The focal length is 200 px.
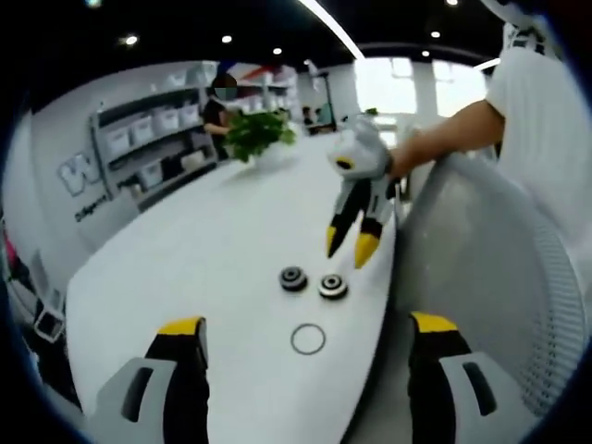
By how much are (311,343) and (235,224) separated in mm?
381

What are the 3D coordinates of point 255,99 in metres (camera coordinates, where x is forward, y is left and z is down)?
(2.909, 0.842, -2.285)

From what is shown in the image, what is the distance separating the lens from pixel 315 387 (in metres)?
0.165

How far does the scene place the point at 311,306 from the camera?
0.263 metres

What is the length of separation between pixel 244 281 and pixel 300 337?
0.483 ft

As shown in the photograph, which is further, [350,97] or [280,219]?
[350,97]

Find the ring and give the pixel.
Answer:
[307,339]

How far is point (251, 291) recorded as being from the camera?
0.994 ft

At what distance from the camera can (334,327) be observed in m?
0.228

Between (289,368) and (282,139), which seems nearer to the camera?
(289,368)

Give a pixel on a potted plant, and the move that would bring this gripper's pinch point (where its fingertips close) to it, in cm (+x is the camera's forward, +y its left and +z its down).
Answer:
[254,134], offset (67.2, 21.7, -47.1)

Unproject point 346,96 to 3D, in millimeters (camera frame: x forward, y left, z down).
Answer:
(4152, -1111, -3346)

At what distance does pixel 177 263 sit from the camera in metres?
0.400

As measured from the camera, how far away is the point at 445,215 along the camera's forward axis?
0.247 meters

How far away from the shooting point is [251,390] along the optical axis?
0.542 ft

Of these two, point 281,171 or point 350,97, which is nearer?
point 281,171

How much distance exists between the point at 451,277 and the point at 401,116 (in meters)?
5.049

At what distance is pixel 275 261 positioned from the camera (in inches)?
14.13

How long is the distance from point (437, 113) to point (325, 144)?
168.10 inches
